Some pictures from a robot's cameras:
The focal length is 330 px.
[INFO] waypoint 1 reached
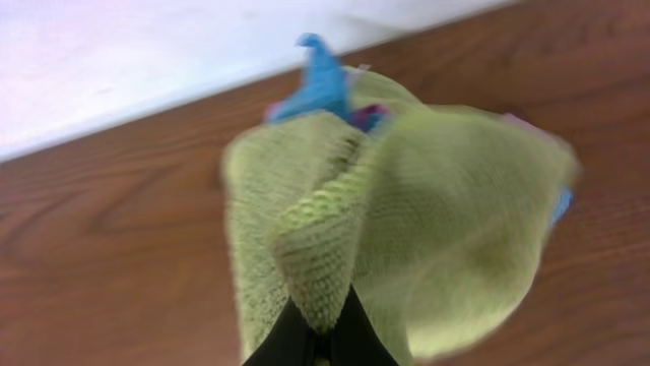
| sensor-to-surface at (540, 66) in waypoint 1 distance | 11.0 in |
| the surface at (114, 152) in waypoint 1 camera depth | 13.8 in |
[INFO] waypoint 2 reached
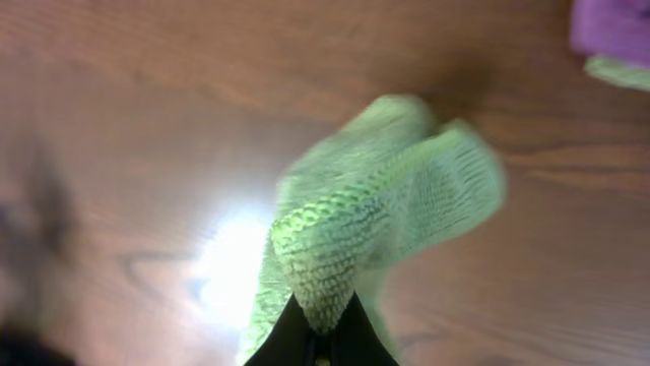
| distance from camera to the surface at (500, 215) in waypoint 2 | 12.3 in |
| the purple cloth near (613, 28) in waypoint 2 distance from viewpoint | 10.0 in |
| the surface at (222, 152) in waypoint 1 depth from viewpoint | 12.7 in |
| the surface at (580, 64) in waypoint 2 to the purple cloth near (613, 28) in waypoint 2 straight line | 1.4 in |
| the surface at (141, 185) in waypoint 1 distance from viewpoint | 13.1 in |
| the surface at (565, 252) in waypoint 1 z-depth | 9.3 in |
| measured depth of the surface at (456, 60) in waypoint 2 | 12.1 in |
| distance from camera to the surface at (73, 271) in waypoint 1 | 12.7 in |
